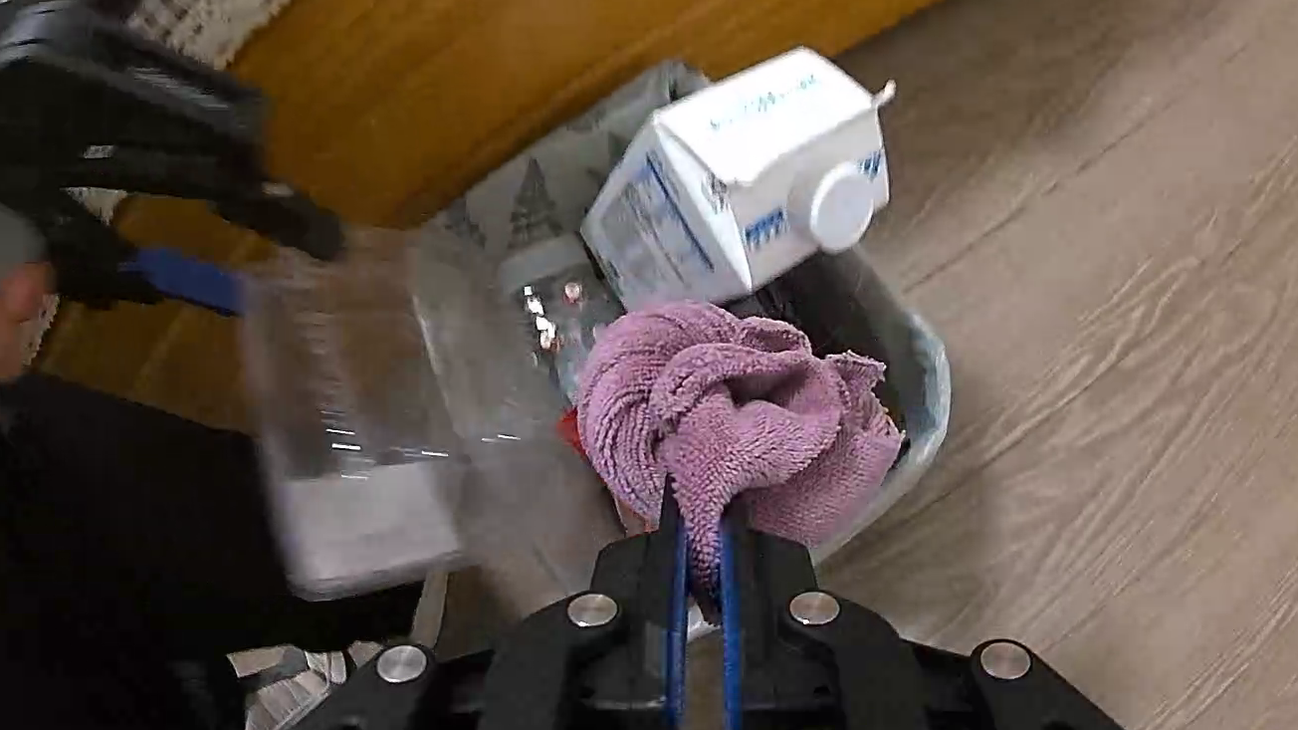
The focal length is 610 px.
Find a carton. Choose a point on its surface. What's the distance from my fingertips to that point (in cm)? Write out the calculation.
Where the fingertips would meet: pixel (709, 504), depth ≈ 12.9 cm
Carton: pixel (765, 169), depth ≈ 19.1 cm
Ahead = object depth − fingertip depth = 19.1 − 12.9 = 6.2 cm
Right of the fingertips ≈ 1.9 cm
Down from the fingertips ≈ -9.0 cm
Total distance = √(ahead² + right² + down²) = √(6.2² + 1.9² + (-9.0)²) = 11.1 cm
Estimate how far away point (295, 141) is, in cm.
25.9
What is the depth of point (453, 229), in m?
0.336
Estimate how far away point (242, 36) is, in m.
0.194
